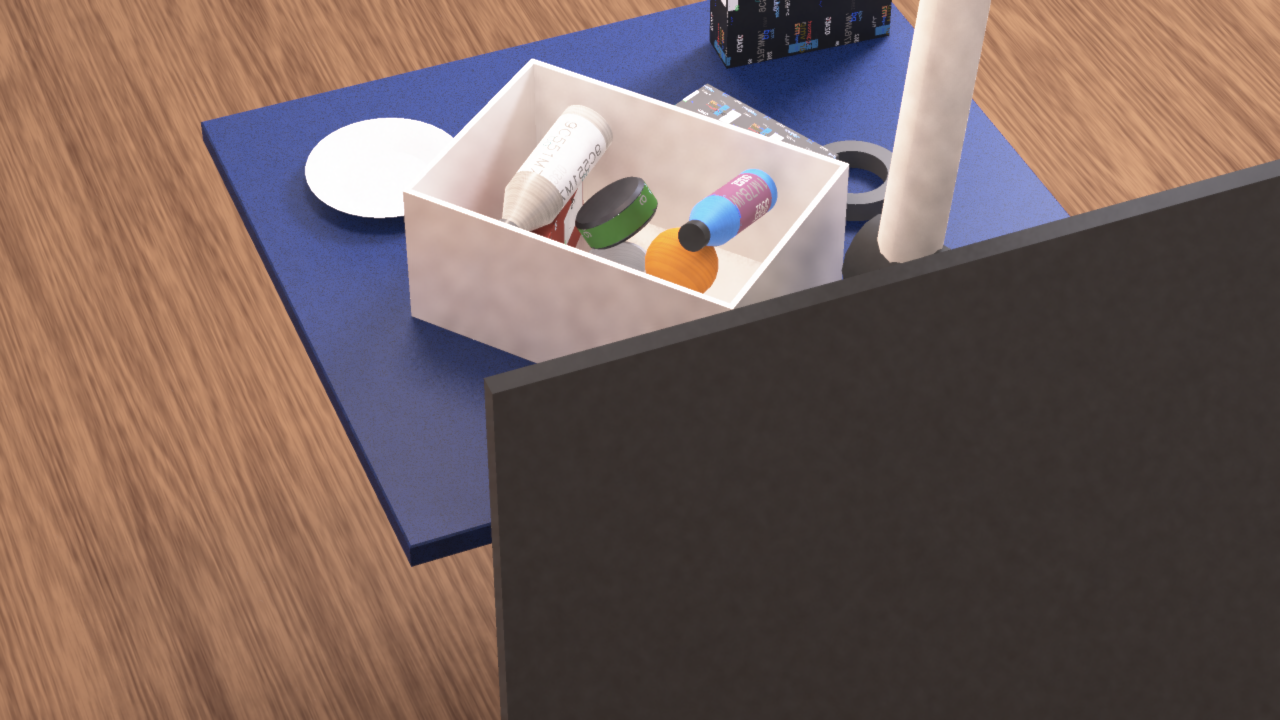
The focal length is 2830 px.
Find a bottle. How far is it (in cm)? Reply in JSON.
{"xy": [556, 168], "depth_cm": 293.2}
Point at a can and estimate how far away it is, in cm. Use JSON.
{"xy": [616, 213], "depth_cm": 289.7}
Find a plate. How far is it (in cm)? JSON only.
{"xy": [372, 164], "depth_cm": 319.1}
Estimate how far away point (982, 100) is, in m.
4.593
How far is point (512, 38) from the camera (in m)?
4.720
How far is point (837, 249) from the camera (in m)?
2.982
